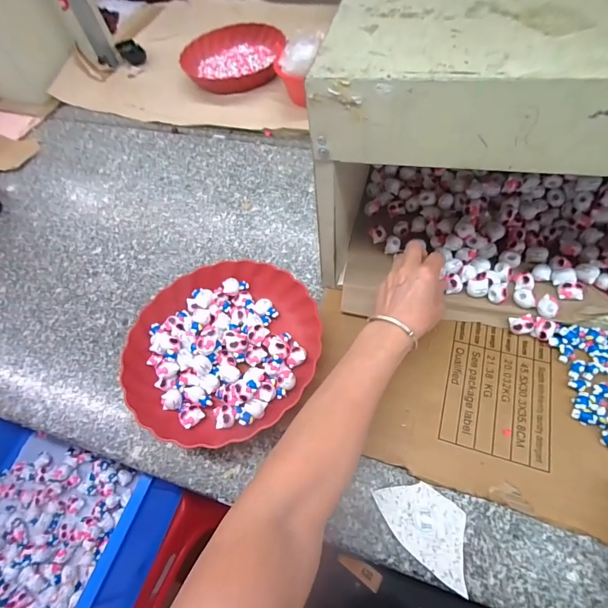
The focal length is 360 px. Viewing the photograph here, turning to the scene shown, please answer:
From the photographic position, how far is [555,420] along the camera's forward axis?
1.265ft

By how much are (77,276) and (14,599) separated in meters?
0.515

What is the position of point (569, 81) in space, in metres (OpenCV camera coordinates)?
(0.179, -0.150, 0.241)

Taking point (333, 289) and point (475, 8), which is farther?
point (333, 289)

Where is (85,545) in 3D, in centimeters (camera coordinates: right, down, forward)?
(-35.2, 39.2, 60.0)

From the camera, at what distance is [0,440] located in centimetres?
71.6

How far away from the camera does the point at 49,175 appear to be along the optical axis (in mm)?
757

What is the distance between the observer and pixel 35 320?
1.876 ft

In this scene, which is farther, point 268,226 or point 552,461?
point 268,226

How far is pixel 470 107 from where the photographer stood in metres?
0.269

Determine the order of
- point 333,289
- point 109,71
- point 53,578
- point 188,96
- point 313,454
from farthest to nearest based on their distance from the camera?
point 109,71, point 188,96, point 53,578, point 333,289, point 313,454

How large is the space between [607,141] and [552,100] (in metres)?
0.054

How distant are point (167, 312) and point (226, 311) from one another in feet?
0.259

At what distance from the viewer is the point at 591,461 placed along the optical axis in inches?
14.26

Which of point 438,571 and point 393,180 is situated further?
point 393,180

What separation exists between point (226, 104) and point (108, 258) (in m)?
0.425

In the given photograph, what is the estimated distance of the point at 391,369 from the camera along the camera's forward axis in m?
0.357

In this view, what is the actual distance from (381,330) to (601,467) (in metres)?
0.265

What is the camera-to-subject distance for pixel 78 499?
0.651m

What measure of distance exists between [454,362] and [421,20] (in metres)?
0.348

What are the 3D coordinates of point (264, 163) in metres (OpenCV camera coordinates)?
(-0.074, -0.264, 0.694)

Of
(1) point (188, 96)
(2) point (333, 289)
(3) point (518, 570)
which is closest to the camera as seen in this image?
(3) point (518, 570)

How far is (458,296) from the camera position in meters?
0.468
